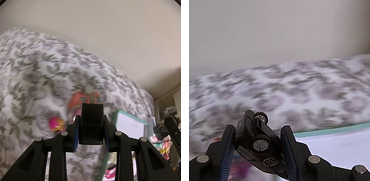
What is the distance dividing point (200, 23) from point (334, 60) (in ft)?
1.448

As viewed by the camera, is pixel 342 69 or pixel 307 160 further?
pixel 342 69

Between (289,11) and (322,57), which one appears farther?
(322,57)

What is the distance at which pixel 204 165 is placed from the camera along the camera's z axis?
6.8 cm

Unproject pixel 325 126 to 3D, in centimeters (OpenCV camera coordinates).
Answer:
(10.2, 7.7, 32.9)

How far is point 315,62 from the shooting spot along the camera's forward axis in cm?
47.5

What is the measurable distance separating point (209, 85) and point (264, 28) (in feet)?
0.865

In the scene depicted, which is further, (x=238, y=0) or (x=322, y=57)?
(x=322, y=57)

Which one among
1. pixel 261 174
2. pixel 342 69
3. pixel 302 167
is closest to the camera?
pixel 302 167

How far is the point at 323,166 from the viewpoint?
7.4cm

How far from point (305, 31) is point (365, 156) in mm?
362

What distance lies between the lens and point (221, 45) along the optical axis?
48.3cm

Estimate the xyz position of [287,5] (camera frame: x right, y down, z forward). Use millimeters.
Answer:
(28, -233, 391)

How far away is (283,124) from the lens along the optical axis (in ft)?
1.153

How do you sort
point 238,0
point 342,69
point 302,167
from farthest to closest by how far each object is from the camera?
1. point 342,69
2. point 238,0
3. point 302,167

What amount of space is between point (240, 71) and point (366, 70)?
0.406 meters

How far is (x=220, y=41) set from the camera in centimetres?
47.2

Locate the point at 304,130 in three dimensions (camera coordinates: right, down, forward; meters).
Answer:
(0.055, 0.087, 0.332)

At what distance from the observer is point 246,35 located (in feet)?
1.506

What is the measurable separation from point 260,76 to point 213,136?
0.225 meters

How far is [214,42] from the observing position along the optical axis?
1.557 feet

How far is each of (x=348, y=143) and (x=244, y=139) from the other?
26.0cm

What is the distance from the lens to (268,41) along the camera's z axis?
0.468m
